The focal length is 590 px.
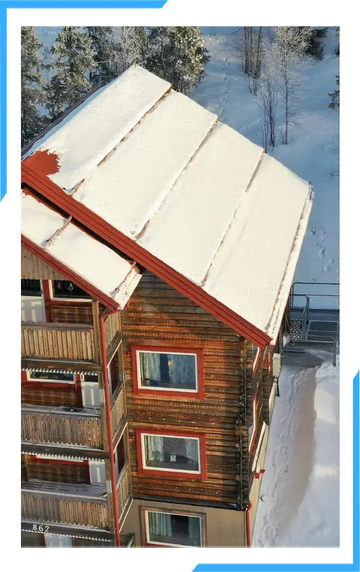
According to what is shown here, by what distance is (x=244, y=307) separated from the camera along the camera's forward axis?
40.4 feet

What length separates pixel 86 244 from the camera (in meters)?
12.0

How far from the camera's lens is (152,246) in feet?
39.8

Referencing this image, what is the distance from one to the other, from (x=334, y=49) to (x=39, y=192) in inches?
1551

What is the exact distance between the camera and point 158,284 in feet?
43.3

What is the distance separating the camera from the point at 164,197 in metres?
13.8

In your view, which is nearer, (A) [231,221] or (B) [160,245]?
(B) [160,245]

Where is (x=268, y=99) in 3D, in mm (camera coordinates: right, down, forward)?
(6070, -12726, 40625)

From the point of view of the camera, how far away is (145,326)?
13594 millimetres

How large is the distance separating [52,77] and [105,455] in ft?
95.2

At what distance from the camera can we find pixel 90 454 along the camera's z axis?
44.2ft

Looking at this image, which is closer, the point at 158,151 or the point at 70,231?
the point at 70,231

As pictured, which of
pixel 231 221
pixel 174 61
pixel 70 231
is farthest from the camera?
pixel 174 61

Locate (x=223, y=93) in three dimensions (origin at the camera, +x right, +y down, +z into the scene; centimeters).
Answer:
(317, -1416, 4372)

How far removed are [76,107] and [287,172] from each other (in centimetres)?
697

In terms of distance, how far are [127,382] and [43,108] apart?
28.5 meters

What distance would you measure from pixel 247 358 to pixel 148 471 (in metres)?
3.99

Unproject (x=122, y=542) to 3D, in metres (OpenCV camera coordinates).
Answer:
(-1.50, 6.67, 15.49)

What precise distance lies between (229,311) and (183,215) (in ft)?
9.35

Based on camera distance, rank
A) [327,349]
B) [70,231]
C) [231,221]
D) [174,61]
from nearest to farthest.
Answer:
[70,231] < [231,221] < [327,349] < [174,61]

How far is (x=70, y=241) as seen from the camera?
11.8m

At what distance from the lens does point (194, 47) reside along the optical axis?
3862cm
